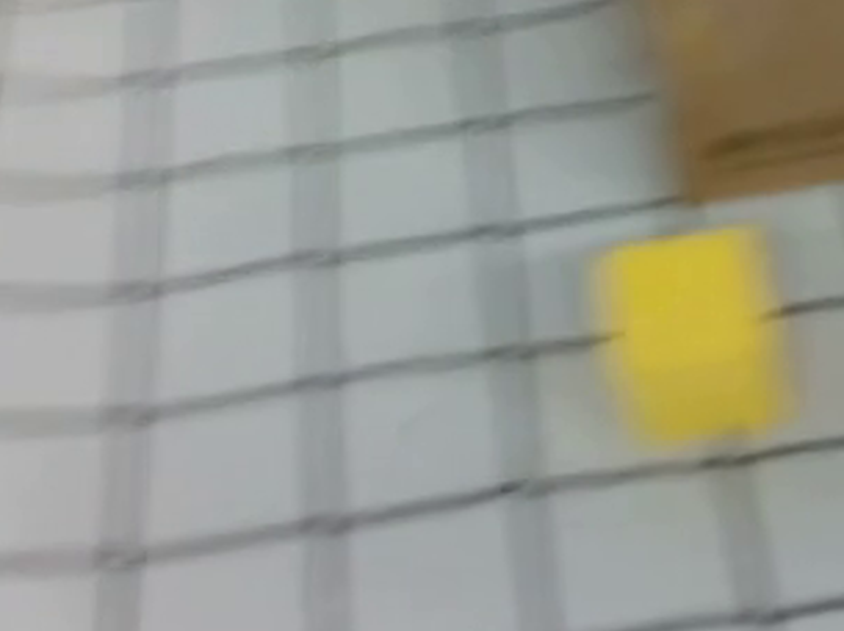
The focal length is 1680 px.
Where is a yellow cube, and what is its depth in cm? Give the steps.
Pixel: (693, 350)
Opposite edges: (672, 239), (708, 435)
Size in pixels = √((708 - 672)² + (435 - 239)²) = 199 px
Physical size ≈ 4.7 cm
Distance from the camera = focal length · physical size / size in pixels = 1680 · 4.7 / 199 = 39.7 cm
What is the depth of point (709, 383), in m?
0.385
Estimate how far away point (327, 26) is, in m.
0.512
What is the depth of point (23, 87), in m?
0.506
